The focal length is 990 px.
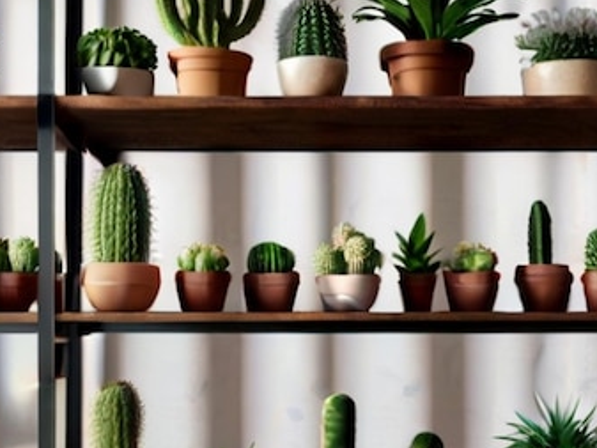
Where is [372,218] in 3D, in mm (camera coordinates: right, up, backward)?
(145, 10, -1945)

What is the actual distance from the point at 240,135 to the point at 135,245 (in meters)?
0.30

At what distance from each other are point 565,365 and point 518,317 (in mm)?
453

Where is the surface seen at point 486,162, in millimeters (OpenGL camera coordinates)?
(366, 121, -1951)

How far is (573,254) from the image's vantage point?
76.2 inches

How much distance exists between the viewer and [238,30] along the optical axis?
1.62m

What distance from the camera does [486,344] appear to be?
1.95 m

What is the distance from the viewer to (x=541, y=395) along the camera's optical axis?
6.36 feet

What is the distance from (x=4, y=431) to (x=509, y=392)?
995 mm

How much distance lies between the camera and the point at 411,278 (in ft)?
5.32

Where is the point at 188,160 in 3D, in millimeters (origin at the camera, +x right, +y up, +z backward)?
(-215, 125, -1941)

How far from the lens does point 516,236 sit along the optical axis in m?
1.95

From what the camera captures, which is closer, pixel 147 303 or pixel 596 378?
pixel 147 303

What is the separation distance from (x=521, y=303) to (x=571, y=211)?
0.26 m

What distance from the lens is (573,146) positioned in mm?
1863

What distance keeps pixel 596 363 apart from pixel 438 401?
1.03 ft

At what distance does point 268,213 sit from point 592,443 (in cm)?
74

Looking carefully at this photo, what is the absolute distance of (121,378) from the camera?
1.93 meters

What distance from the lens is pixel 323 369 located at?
195 cm

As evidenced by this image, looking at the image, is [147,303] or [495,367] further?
[495,367]

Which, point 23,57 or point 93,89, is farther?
point 23,57
